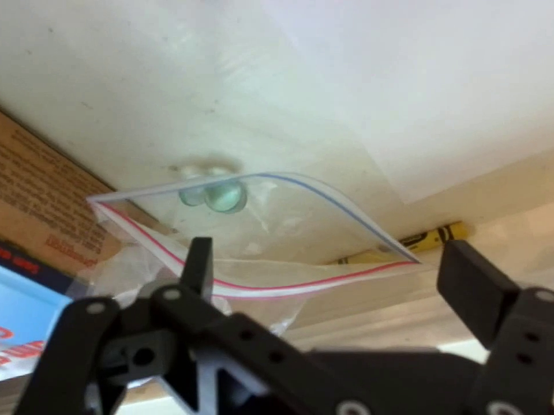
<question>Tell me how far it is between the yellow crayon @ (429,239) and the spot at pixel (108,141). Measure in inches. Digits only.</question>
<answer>7.0</answer>
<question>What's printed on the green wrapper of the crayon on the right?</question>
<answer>The wrapper is yellow, not green.</answer>
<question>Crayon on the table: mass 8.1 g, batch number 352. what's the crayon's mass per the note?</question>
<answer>8.1 g</answer>
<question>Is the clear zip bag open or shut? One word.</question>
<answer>Open</answer>
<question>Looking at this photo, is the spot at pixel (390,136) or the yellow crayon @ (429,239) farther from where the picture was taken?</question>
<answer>yellow crayon @ (429,239)</answer>
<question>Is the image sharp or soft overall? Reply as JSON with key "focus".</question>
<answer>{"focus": "soft"}</answer>
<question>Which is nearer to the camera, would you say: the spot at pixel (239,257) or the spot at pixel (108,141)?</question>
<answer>spot at pixel (108,141)</answer>
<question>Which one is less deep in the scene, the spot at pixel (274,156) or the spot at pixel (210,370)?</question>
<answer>spot at pixel (210,370)</answer>
